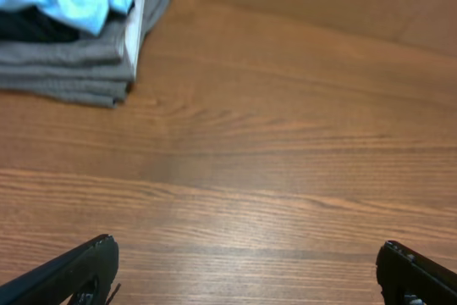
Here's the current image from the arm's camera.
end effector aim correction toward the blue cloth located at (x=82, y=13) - left 0.183 m; up 0.078 m
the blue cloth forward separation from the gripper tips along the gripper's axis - 0.263 m
